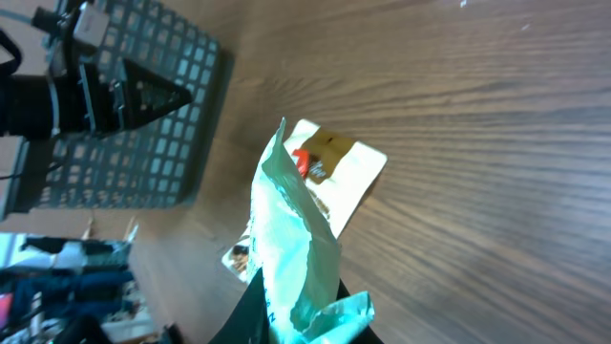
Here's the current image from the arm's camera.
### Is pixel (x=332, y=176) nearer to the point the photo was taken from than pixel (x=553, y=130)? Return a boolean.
false

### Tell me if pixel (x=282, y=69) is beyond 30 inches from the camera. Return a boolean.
false

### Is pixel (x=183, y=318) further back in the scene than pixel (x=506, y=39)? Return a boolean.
false

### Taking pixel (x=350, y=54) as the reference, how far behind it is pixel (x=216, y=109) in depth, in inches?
9.4

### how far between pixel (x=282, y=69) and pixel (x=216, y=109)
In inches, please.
7.7

